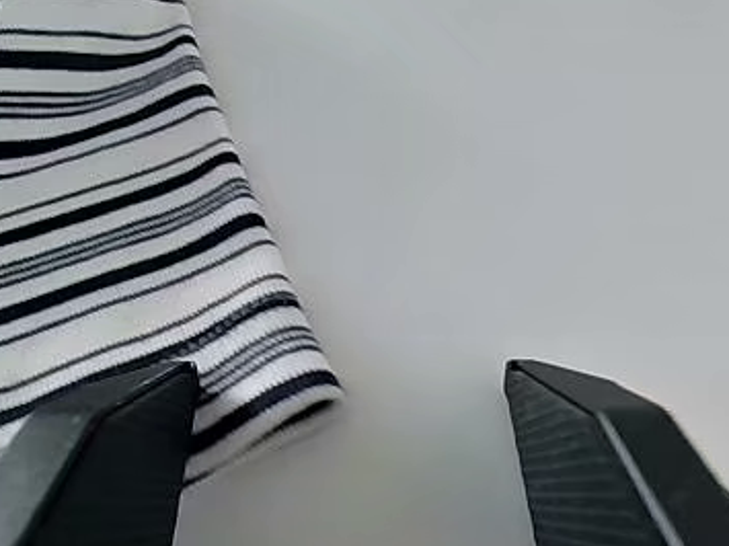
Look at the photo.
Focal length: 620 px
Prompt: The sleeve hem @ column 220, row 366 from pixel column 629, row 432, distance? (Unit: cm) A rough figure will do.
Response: I'd say 6 cm.

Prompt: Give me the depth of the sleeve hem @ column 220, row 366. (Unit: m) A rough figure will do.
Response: 0.10 m from the camera.

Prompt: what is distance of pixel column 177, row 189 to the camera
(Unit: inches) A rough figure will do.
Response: About 5 in from the camera.

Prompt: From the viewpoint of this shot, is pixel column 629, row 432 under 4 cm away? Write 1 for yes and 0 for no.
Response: 0

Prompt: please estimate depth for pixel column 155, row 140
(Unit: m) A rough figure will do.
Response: It's 0.13 m away.

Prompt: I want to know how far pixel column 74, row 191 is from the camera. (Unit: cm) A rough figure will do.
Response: Maybe 12 cm.

